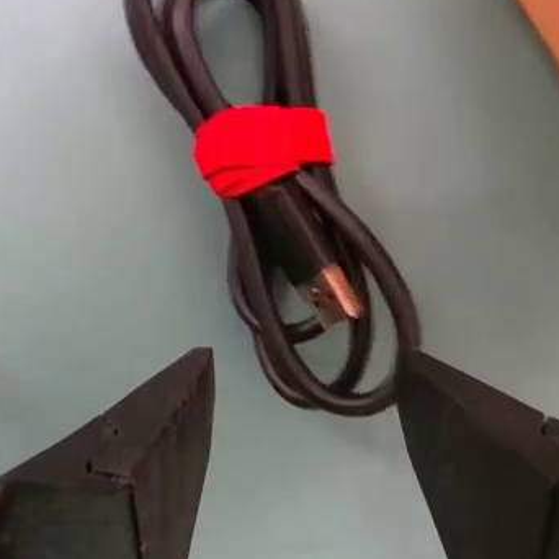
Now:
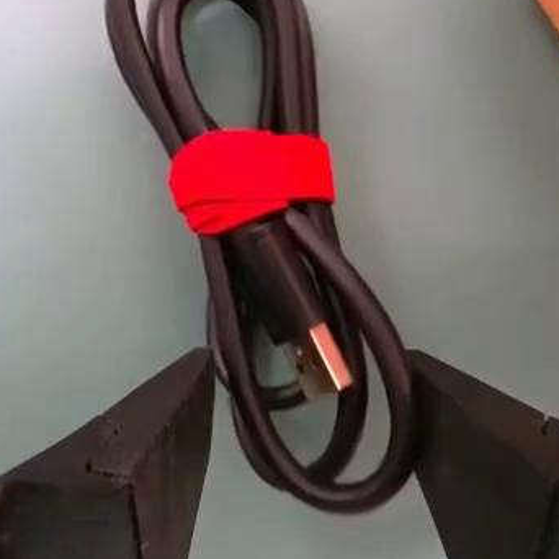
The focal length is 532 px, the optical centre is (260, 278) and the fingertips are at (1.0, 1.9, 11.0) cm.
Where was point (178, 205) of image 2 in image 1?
[203, 172]
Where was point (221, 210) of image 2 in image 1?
[241, 175]
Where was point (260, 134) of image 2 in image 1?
[271, 109]
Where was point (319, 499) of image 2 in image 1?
[338, 406]
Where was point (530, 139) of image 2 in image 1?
[504, 113]
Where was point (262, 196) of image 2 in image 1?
[276, 162]
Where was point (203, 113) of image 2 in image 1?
[217, 91]
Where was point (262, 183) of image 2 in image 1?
[275, 151]
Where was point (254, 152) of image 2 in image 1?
[267, 125]
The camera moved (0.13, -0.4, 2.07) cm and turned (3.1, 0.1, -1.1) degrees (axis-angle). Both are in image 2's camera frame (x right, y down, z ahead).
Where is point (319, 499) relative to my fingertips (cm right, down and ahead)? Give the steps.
Match in image 1: (338, 406)
Lens distortion: small
Corrected for the turn = (338, 406) rotated by (-3.1, -0.1, 1.1) degrees = (335, 438)
Shift in y = 438 - 499 = -61 px
Pixels from centre = 438 - 278 = 160 px
Depth = (focal length × move down - pixels from centre × move ahead) / shift = (532 × (-0.4) - 160 × 2.07) / (-61) = (-212.8 - 331.2) / (-61) = -544 / (-61) = 8.9 cm
Right of the camera = (x - centre x) × depth / focal length = (319 - 260) × 8.9 / 532 = 1.0 cm
Down from the camera = (y - centre y) × depth / focal length = (499 - 278) × 8.9 / 532 = 3.7 cm
From the fingertips = (right, down, depth) - fingertips = (1.0, 3.7, 8.9) - (1.0, 1.9, 11.0) = (0.0, 1.8, -2.1) cm
Between the fingers? maybe
